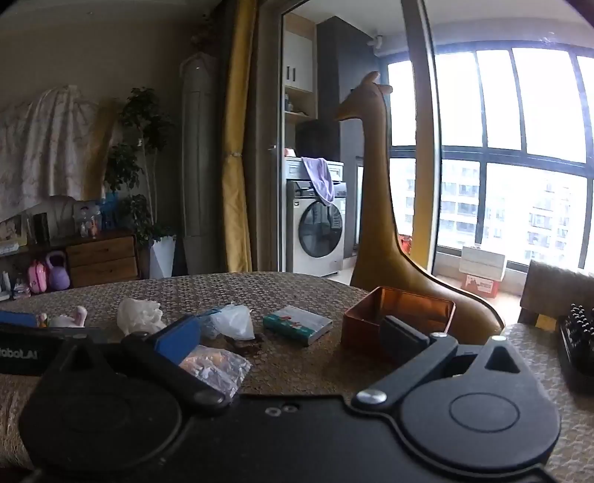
Question: How far back from the lens is the spot at <372, 110>, in metres? Leave out the unit.
Answer: 0.91

Question: For this image, is the spot at <296, 261> less than 1 meter away from the camera? Return a boolean.
Answer: False

Question: Can you tell how far the spot at <336, 98> is from the camera, in metres? Leave out the unit.
Answer: 2.27

Question: checking depth order, the spot at <372, 314> or the spot at <111, 269> nearer the camera?
Answer: spot at <372, 314>

